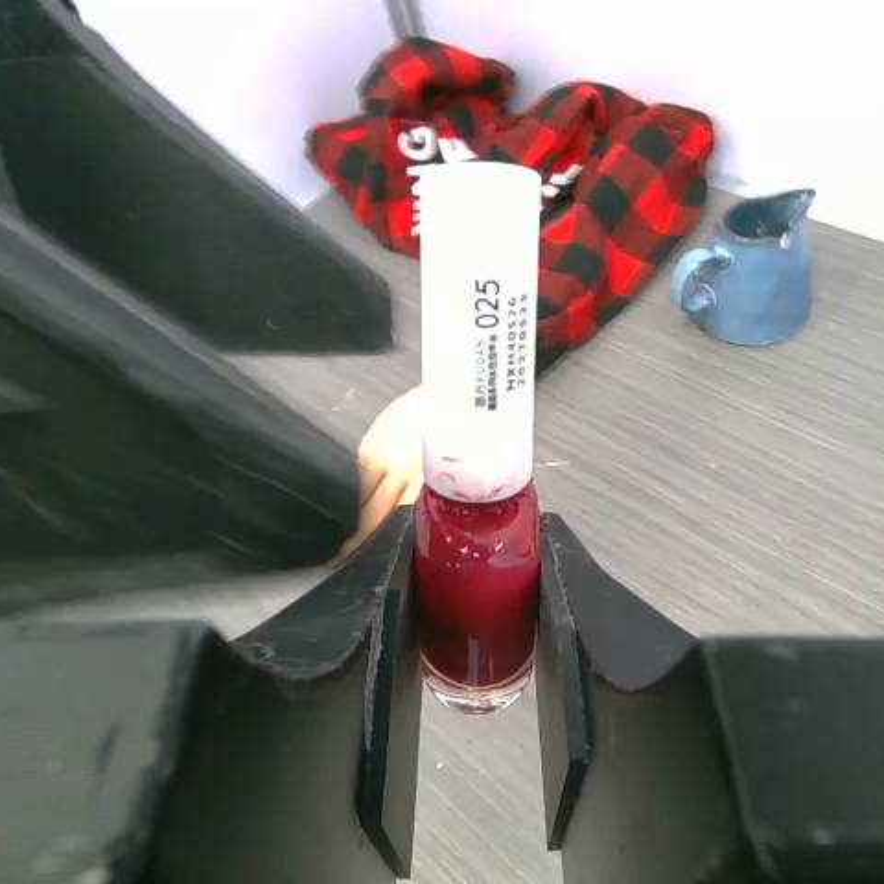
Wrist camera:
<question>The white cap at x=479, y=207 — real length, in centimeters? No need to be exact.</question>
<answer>4</answer>
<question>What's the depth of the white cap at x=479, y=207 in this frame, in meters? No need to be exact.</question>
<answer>0.08</answer>
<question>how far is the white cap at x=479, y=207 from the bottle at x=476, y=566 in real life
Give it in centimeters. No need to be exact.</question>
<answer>5</answer>
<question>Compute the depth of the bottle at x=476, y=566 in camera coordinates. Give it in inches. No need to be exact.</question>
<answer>4</answer>
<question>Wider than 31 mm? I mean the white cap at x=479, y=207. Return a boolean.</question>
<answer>false</answer>
